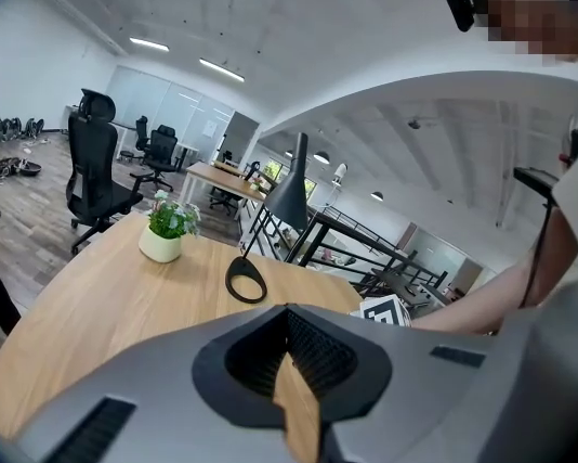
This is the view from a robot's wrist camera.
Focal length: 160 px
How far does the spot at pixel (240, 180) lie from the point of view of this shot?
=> About 2.47 m.
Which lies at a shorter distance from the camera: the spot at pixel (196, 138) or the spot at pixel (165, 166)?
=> That's the spot at pixel (165, 166).
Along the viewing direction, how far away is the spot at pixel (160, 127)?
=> Roughly 2.17 m from the viewpoint.
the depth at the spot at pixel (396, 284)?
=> It's about 1.75 m away.
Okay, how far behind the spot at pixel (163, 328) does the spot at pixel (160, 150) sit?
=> Estimated 2.00 m.
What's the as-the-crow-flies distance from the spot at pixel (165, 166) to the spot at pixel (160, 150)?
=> The distance is about 0.43 m.
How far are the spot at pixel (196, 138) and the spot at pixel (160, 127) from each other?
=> Close to 2.07 m.
